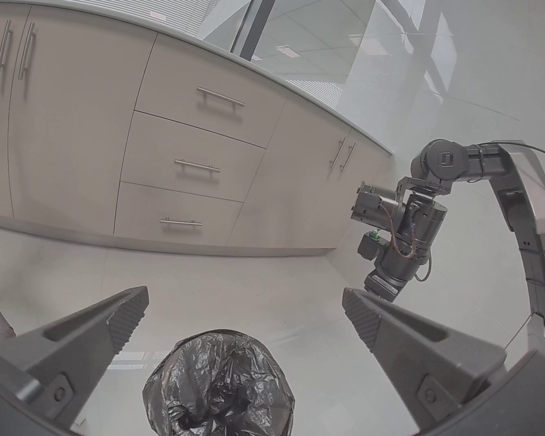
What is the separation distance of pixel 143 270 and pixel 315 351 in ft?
2.393

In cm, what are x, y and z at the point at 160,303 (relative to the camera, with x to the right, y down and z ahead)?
(-36.8, 30.2, 63.9)

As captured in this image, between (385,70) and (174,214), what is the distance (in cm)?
151.5

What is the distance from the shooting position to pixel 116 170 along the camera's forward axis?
0.513m

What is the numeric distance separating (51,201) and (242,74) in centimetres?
73.2

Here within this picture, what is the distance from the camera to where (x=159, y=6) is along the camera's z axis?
627 millimetres

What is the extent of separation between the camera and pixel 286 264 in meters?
1.196

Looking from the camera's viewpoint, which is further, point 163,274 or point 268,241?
point 268,241

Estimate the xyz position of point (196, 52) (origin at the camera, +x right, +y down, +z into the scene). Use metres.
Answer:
(-0.194, -0.448, 0.439)

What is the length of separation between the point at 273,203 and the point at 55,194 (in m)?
0.805

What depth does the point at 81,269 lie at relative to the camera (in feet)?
1.809

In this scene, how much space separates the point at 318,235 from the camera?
3.919 ft

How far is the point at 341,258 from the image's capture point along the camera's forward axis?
1.364 meters

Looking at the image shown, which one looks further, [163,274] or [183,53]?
[163,274]

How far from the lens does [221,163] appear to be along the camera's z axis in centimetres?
67.5

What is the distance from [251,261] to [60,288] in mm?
832

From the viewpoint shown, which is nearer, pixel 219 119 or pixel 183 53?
pixel 183 53

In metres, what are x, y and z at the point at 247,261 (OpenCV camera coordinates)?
(-0.122, 0.223, 1.063)

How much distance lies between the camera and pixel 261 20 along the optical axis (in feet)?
2.538

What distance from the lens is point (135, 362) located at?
0.443 meters

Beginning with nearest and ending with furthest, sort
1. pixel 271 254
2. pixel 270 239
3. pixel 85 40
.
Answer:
1. pixel 85 40
2. pixel 270 239
3. pixel 271 254

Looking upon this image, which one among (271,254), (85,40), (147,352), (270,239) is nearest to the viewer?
(85,40)

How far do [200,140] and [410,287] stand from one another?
1.182 metres
